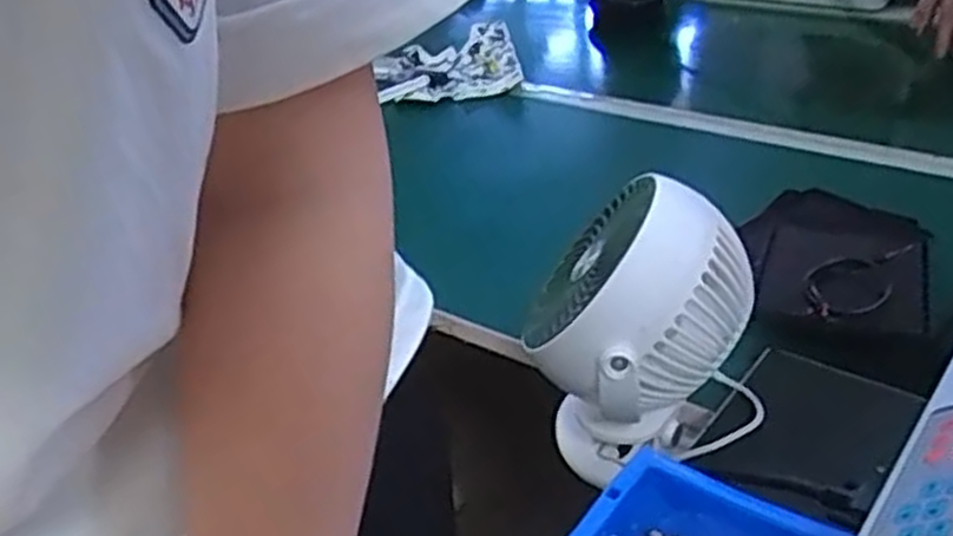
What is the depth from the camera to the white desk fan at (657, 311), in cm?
56.4
